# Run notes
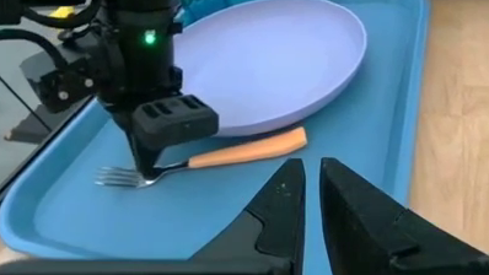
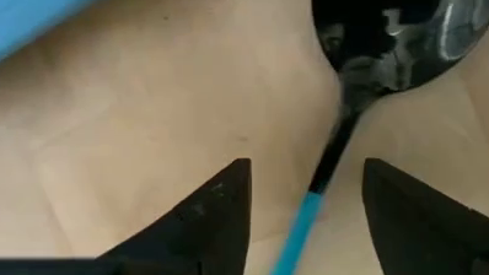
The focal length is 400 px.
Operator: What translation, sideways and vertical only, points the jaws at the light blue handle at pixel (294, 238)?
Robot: Left: 0.4cm, down: 2.3cm.
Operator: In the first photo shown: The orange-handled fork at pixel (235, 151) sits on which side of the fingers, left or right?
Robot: Left.
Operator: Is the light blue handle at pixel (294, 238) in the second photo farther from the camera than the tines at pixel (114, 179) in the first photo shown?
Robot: Nope.
